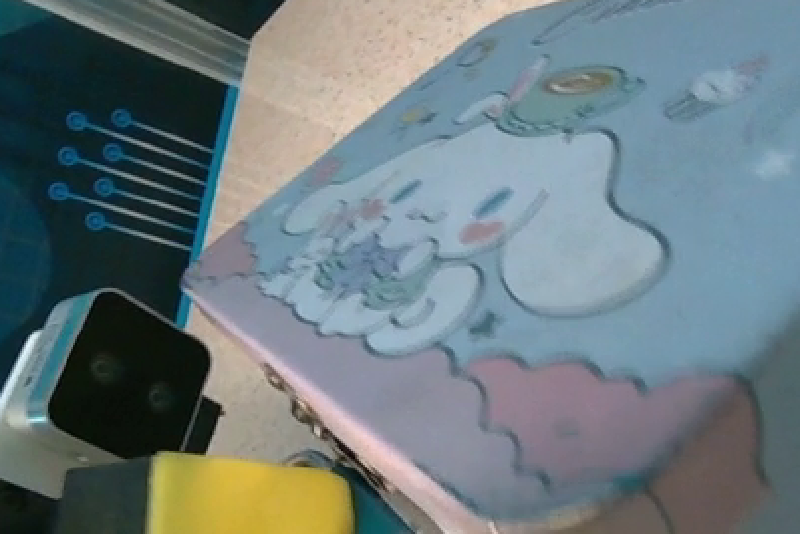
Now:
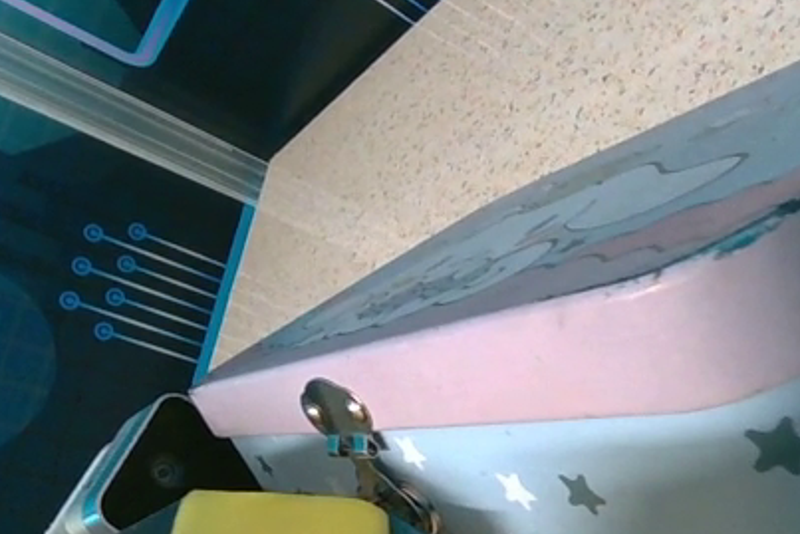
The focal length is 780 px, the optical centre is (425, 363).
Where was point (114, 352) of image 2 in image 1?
[107, 242]
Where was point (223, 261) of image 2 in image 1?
[210, 146]
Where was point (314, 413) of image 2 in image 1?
moved
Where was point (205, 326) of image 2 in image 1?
[196, 214]
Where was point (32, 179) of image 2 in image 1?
[10, 66]
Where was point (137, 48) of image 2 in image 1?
out of view
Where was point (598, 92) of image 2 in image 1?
out of view
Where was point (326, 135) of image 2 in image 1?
[305, 10]
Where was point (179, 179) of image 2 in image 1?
[160, 62]
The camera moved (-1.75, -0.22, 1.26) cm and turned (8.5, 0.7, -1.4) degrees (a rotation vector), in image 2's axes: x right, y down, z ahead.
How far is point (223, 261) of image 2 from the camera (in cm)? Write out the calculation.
Match in image 1: (210, 146)
Lens distortion: small
Without the rotation = (210, 146) rotated by (-8.5, -0.7, 1.4) degrees = (210, 261)
Disparity in x = 210 − 223 = -13 px
Pixels from centre = 210 − 425 = -215 px
Depth = (focal length × move right − pixels from centre × move ahead) ÷ disparity = (780 × (-1.75) − (-215) × 1.26) ÷ (-13) = (-1365 − (-270.9)) ÷ (-13) = -1094.1 ÷ (-13) = 84.2 cm
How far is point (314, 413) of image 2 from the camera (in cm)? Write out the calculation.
Match in image 1: it moved, so can't triangulate
Estimated depth ≈ 14.9 cm
